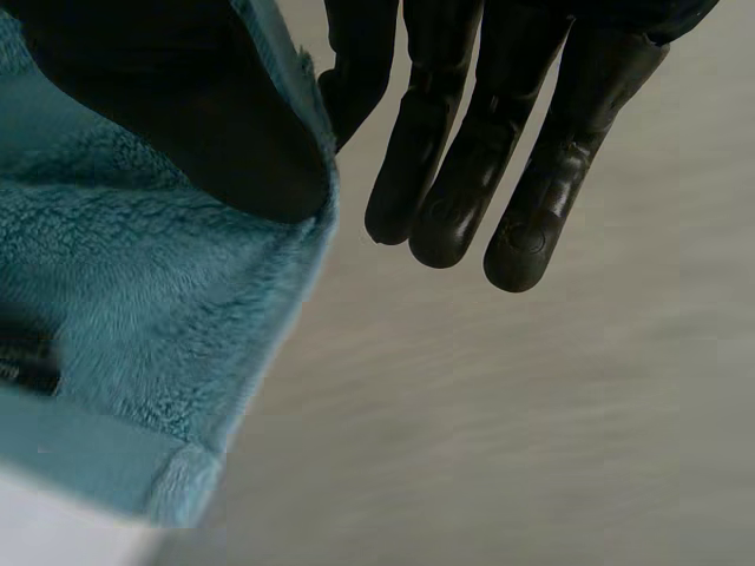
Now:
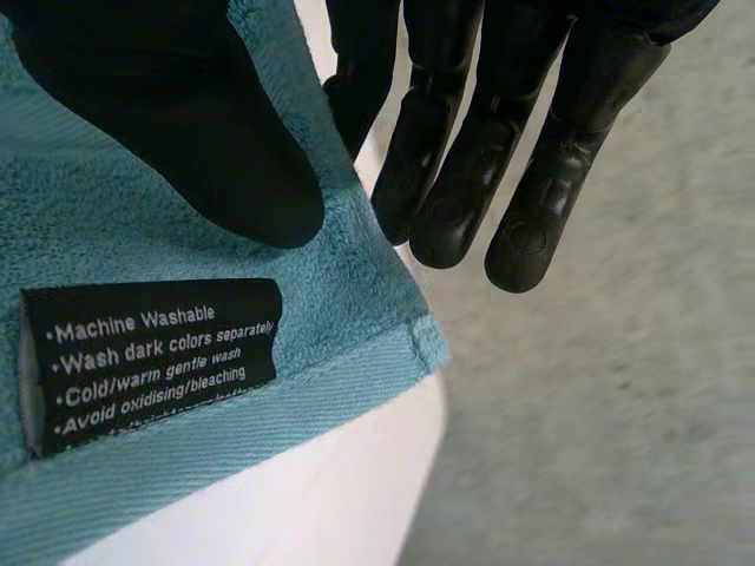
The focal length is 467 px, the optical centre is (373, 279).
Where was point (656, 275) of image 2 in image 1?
[330, 320]
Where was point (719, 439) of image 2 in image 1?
[397, 443]
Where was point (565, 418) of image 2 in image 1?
[283, 446]
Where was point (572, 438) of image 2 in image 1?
[292, 462]
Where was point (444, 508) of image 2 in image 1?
[196, 547]
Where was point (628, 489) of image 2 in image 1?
[342, 496]
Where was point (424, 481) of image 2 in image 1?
[132, 538]
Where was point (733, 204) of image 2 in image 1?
[374, 261]
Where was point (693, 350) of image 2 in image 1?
[367, 377]
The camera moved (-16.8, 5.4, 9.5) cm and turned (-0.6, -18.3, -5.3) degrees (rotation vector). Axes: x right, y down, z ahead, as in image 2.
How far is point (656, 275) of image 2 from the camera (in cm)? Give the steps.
In image 1: (330, 320)
Lens distortion: small
With the camera's turn undone = (330, 320) rotated by (0.6, 18.3, 5.3) degrees = (477, 319)
Parallax in x = 477 - 656 = -179 px
Pixels from centre = 477 - 373 = 104 px
Depth = (focal length * move right - pixels from centre * move ahead) / parallax = (467 * (-16.8) - 104 * 9.5) / (-179) = (-7845.6 - 988) / (-179) = -8833.6 / (-179) = 49.3 cm
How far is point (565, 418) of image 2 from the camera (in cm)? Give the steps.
In image 1: (283, 446)
Lens distortion: small
With the camera's turn undone = (283, 446) rotated by (0.6, 18.3, 5.3) degrees = (419, 436)
Parallax in x = 419 - 565 = -146 px
Pixels from centre = 419 - 373 = 46 px
Depth = (focal length * move right - pixels from centre * move ahead) / parallax = (467 * (-16.8) - 46 * 9.5) / (-146) = (-7845.6 - 437) / (-146) = -8282.6 / (-146) = 56.7 cm
